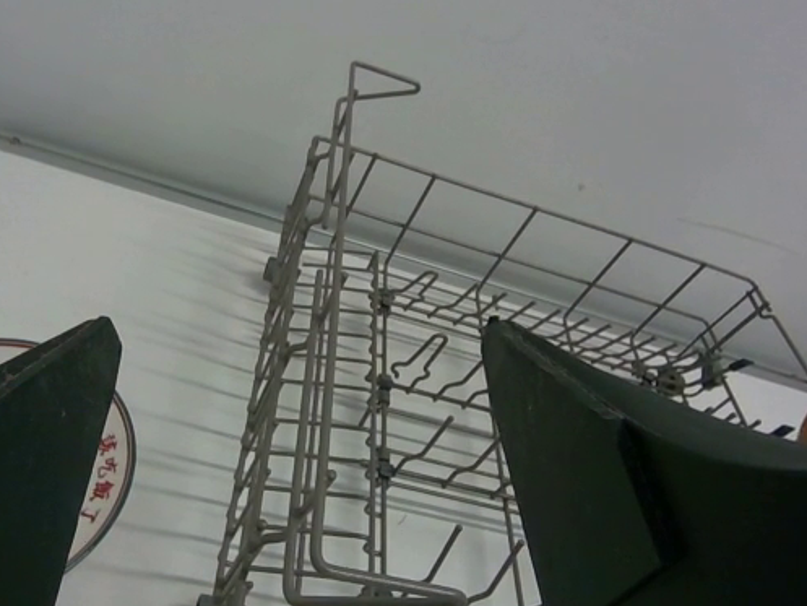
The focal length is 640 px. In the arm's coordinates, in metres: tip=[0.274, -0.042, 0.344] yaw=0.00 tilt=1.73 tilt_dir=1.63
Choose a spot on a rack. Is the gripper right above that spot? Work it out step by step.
Rack: pixel (369, 436)
Spot straight below the gripper: below the image
Gap right in the image ≈ 0.150 m
Gap up in the image ≈ 0.202 m
Image right, in the arm's axes = (cos(yaw), sin(yaw)) = (cos(0.00), sin(0.00)) = (1.000, 0.000)
Image up, in the arm's axes = (-sin(yaw), cos(yaw)) = (0.000, 1.000)
Move = gap right × image right + gap up × image up = 0.150 × (1.000, 0.000) + 0.202 × (0.000, 1.000) = (0.150, 0.202) m
New position = tip + move = (0.274, -0.042) + (0.150, 0.202) = (0.424, 0.160) m
Length of the move = √(0.150² + 0.202²) = 0.252 m
Lined up (within 0.02 m)? 0.252 ≥ 0.02, so no
